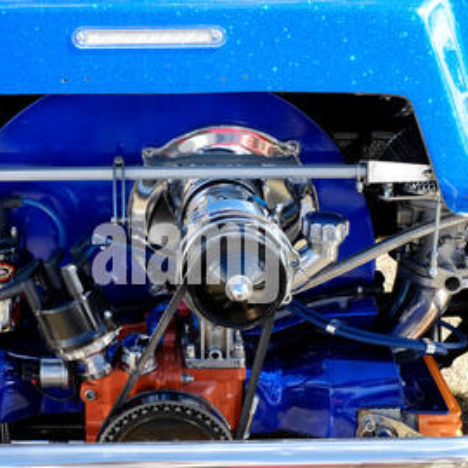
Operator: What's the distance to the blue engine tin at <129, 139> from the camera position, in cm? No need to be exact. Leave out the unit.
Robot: 180
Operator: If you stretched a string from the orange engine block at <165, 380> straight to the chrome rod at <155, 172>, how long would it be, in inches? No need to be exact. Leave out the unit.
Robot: 14
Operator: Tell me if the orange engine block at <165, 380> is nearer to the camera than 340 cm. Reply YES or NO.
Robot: YES
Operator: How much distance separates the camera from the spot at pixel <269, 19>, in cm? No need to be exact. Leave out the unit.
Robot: 151
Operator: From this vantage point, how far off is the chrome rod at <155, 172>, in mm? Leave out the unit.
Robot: 1614
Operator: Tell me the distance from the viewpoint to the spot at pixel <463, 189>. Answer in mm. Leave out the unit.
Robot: 1550
